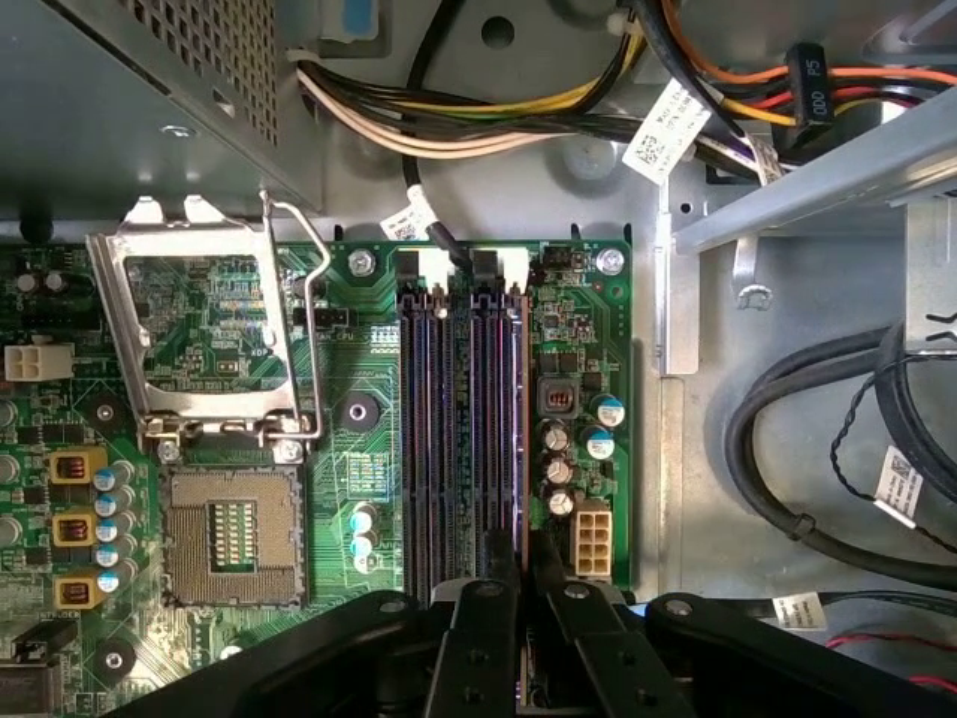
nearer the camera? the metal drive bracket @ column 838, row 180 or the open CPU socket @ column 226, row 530 metal drive bracket
